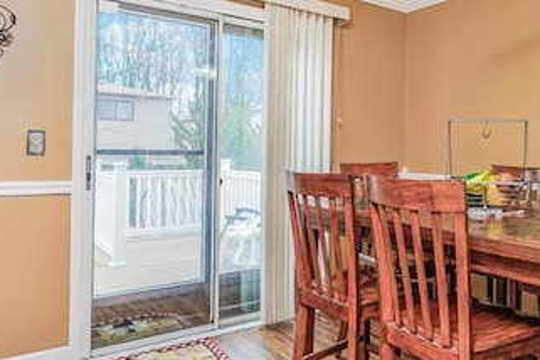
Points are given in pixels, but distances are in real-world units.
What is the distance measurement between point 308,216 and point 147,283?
62.1 inches

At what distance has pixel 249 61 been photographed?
3.44 meters

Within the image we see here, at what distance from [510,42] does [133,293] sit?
3046 mm

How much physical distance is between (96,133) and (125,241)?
2.21 feet

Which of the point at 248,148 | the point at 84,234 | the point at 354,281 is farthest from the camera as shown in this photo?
the point at 248,148

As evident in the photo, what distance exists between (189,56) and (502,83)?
7.22 ft

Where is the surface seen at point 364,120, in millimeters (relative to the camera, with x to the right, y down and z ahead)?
(794, -501, 4006)

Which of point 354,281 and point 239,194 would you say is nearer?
point 354,281

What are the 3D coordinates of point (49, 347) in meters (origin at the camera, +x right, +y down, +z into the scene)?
(-1.15, 0.88, 2.91)

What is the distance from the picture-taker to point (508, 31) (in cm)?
326

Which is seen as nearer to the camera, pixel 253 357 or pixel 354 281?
pixel 354 281

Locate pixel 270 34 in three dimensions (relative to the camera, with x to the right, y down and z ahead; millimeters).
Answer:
(11, -1018, 3396)

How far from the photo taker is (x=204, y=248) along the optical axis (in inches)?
134

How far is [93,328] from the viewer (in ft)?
10.2

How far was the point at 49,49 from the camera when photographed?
9.23ft

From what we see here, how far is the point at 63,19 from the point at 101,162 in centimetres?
82

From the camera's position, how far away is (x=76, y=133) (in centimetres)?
290

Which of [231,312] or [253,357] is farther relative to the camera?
[231,312]

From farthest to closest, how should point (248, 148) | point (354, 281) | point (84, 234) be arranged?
1. point (248, 148)
2. point (84, 234)
3. point (354, 281)

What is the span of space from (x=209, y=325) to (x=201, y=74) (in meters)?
1.64

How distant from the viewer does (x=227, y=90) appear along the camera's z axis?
3.38 meters

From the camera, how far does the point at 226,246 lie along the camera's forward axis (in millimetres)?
3501

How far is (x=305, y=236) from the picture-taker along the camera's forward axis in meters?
2.13
